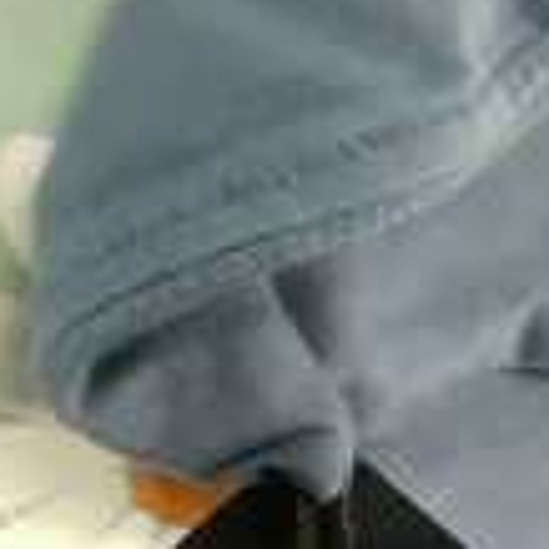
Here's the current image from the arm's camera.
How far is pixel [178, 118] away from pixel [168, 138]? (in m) That's roughly 0.003 m.
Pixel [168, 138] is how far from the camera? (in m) It's roughly 0.145 m from the lens.
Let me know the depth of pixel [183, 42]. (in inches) About 5.7 in.
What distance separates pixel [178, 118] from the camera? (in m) 0.145 m.
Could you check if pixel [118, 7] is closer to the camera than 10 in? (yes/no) Yes.
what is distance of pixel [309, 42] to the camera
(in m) 0.150 m.
